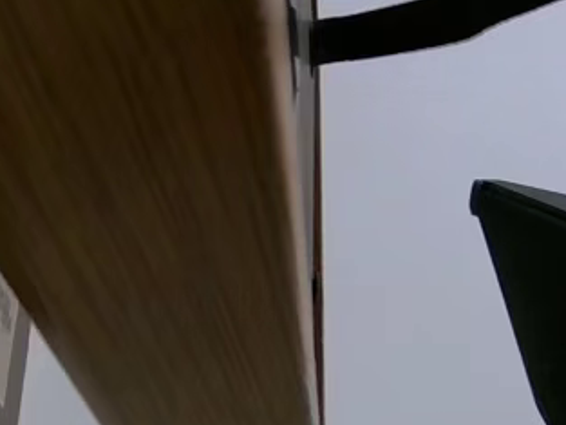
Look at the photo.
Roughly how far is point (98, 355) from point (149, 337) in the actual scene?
0.7 cm
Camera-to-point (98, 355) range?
8.4 cm
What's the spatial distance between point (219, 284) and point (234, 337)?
1.4 cm
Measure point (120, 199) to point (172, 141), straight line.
0.8 cm
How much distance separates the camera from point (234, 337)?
8.6 cm
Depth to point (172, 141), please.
6.1 cm
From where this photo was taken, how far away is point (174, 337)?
8.3 cm
